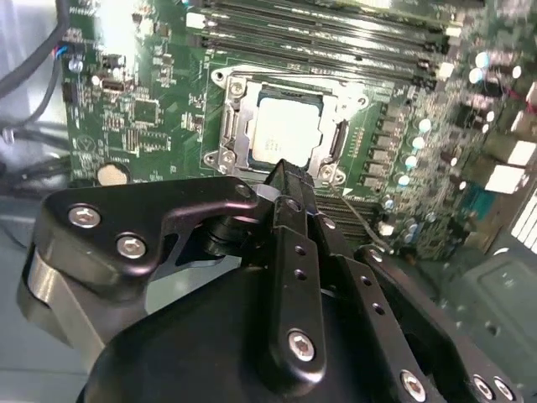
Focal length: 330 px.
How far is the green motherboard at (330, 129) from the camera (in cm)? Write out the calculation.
Physical size: about 29.8 cm
Edges: (69, 129), (508, 129)
Size in the image = 508 - 69 = 439 px
Distance = focal length * physical size / size in the image = 330 * 29.8 / 439 = 22.4 cm
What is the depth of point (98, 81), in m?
0.20
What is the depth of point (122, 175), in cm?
23.4
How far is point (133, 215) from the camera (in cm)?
8.0
